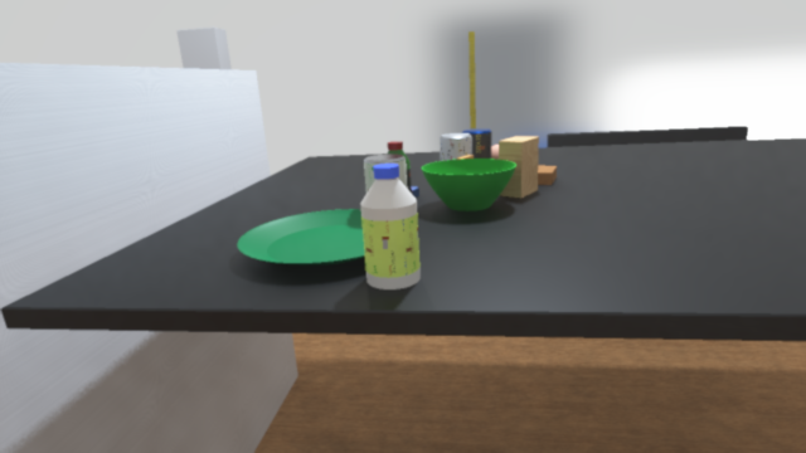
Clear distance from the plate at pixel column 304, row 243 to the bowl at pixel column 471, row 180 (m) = 0.11
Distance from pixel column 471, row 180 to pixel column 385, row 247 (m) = 0.32
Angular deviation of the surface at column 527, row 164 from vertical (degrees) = 0
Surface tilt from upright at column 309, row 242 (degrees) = 90
